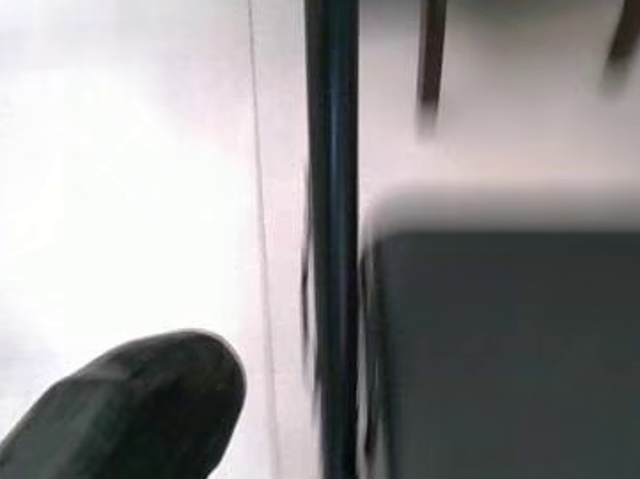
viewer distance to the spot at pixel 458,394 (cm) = 34.8
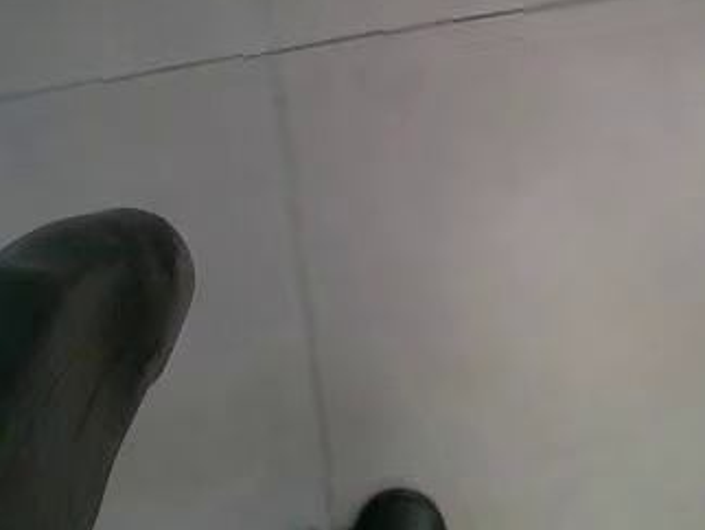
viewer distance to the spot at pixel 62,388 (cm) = 7.4
